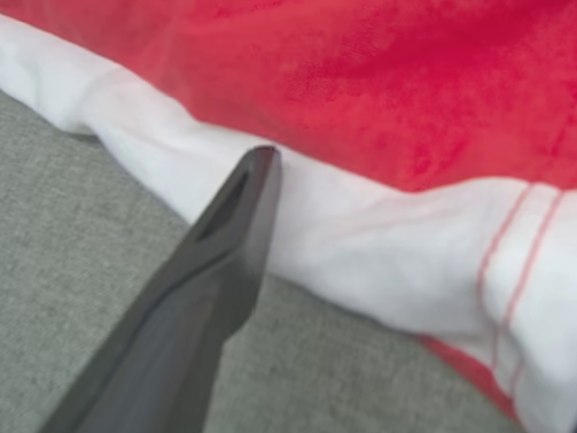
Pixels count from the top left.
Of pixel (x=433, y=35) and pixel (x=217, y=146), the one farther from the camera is pixel (x=217, y=146).
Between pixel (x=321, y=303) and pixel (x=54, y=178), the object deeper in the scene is pixel (x=54, y=178).
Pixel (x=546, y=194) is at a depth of 0.081 m.
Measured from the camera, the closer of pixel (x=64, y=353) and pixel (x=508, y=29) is pixel (x=508, y=29).
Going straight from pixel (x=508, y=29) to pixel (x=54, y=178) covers 0.110 m.
